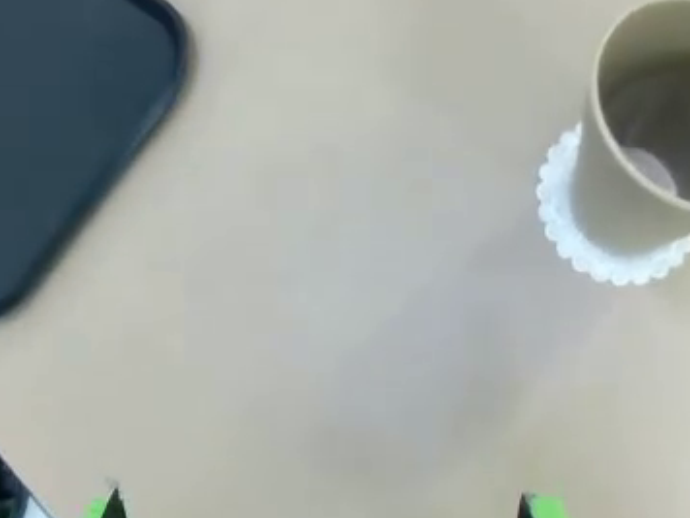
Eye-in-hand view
Determine whether the surface at (x=123, y=39) is positioned farther from the camera than the surface at (x=402, y=476). Yes or no? Yes.
Quick check: how far is the surface at (x=318, y=317) from the surface at (x=123, y=39) (cm)? A rough figure will do. Don't use digits. Twenty-four centimetres.
Is the surface at (x=685, y=472) more distant from the camera than 20 centimetres? Yes or no? Yes.
Give the depth of the surface at (x=504, y=330) relative to the camera. Use cm. A rough figure will do. Don't use digits. Thirty-eight centimetres.
Find the distance between the surface at (x=440, y=313) and the camera. Use cm. A rough figure will do. Don't use digits. Thirty-nine centimetres.
Estimate the distance between the camera and the surface at (x=588, y=14). Use cm. A rough figure will do. Don't use digits. Forty centimetres.
